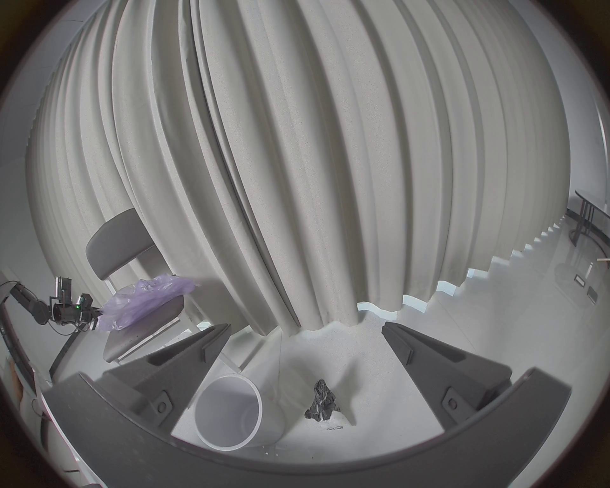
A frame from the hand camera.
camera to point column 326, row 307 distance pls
Judging by eye, point column 326, row 307 is 26.3 inches from the camera.
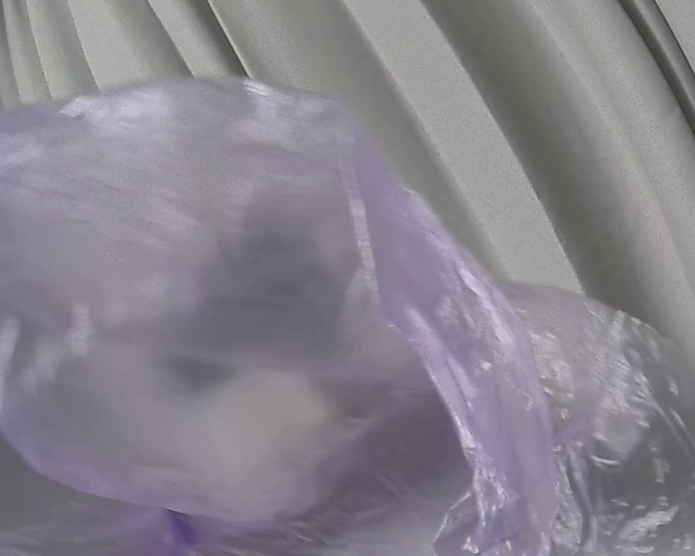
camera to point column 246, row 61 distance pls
Judging by eye, point column 246, row 61 is 22.1 inches from the camera.
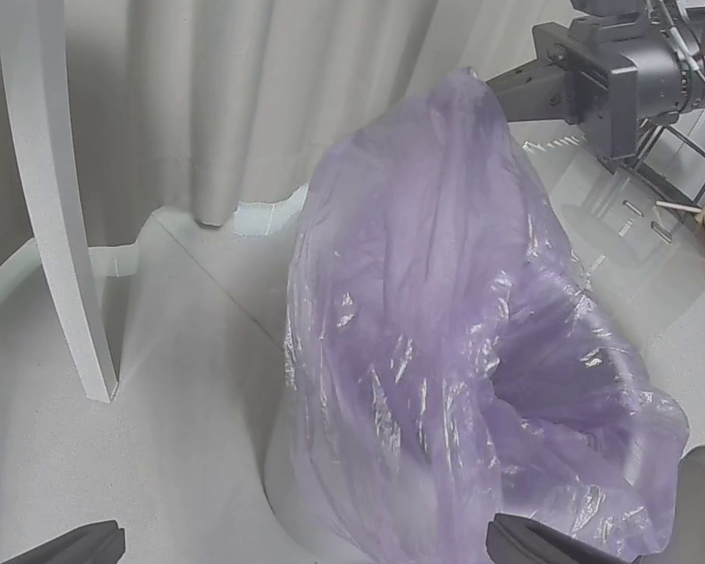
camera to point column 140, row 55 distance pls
Judging by eye, point column 140, row 55 is 14.4 inches from the camera.
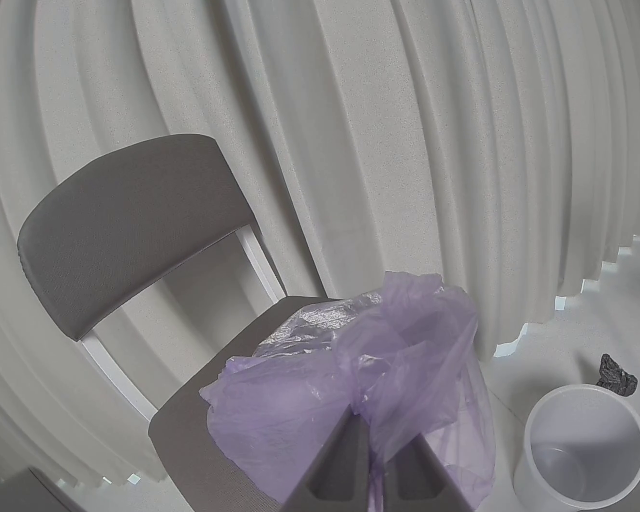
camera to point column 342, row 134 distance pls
Judging by eye, point column 342, row 134 is 18.0 inches from the camera.
